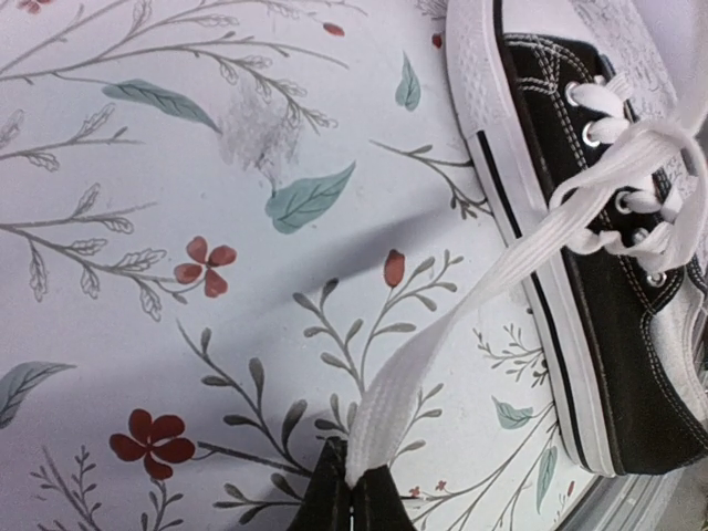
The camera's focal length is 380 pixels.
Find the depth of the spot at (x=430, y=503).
~108 millimetres

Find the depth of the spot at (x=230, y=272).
~90 millimetres

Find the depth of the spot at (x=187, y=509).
~75 millimetres

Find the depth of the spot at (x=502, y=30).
~111 millimetres

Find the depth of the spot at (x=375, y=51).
~121 millimetres

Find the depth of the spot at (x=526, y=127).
~114 millimetres

